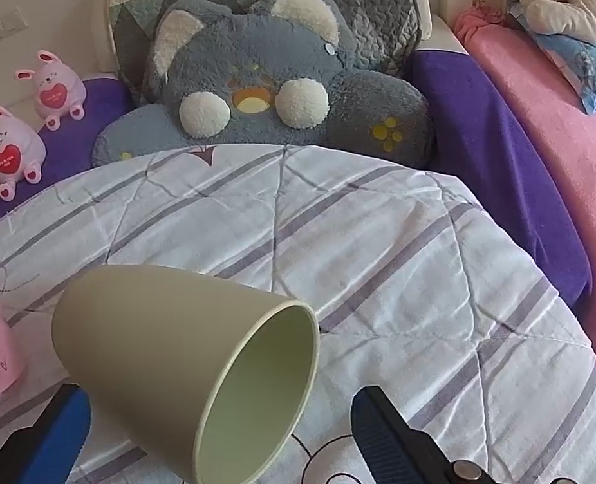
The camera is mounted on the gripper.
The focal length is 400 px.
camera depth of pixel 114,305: 13.7 cm
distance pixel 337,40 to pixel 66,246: 64.1 cm
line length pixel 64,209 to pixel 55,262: 5.6 cm
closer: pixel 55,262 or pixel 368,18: Pixel 55,262
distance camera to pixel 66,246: 25.2 cm
